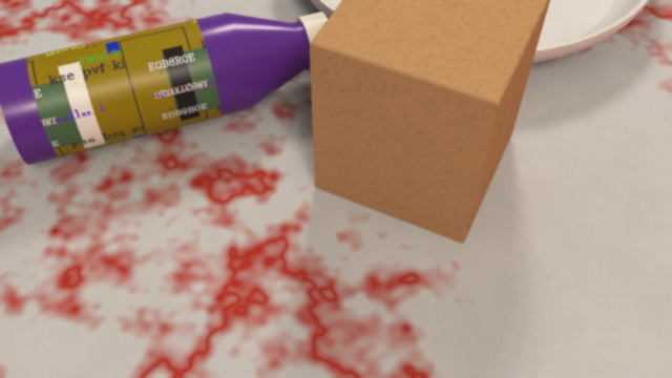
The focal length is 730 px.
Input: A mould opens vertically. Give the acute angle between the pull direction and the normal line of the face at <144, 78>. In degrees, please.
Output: ~42°.
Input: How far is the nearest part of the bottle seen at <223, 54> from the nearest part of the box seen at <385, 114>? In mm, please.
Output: ~19 mm.
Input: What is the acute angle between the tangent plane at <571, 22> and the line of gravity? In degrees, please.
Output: ~90°.
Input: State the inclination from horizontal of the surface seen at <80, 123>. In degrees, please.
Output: ~74°.
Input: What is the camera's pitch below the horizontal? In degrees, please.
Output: ~52°.
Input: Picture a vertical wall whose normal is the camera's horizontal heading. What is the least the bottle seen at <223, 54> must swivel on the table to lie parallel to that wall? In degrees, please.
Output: ~20°.
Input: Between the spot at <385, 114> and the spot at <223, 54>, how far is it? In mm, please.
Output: ~100 mm.
